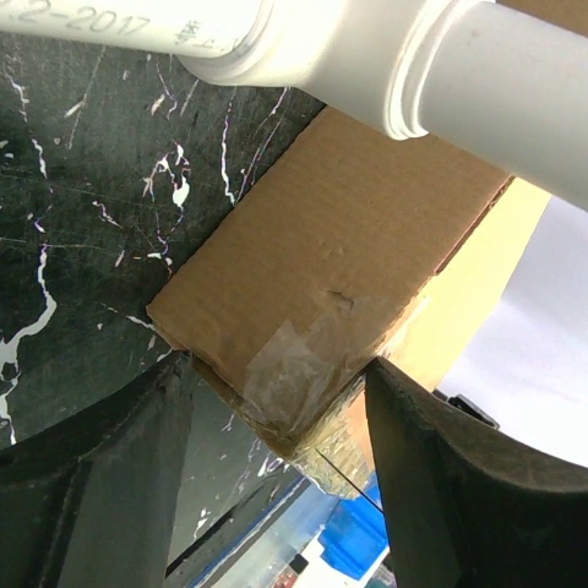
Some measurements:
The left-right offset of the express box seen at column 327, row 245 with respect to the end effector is 1.4cm right.
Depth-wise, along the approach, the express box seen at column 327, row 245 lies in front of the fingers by 2.8cm.
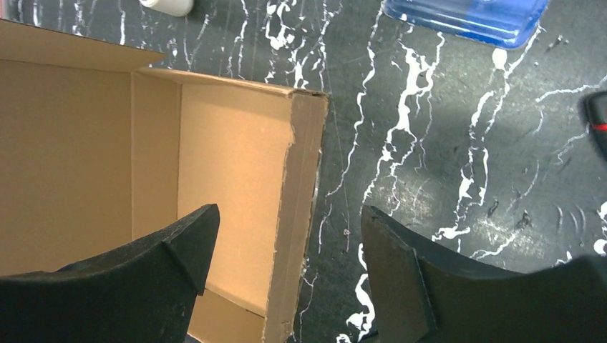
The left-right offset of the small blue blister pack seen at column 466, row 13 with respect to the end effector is 12.5cm right.
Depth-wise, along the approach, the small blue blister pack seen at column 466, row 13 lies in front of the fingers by 14.5cm.
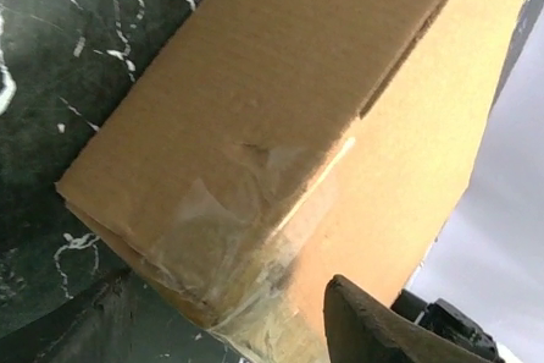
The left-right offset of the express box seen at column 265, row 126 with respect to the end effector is 1.0cm right.
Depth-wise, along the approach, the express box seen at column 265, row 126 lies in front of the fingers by 2.2cm.
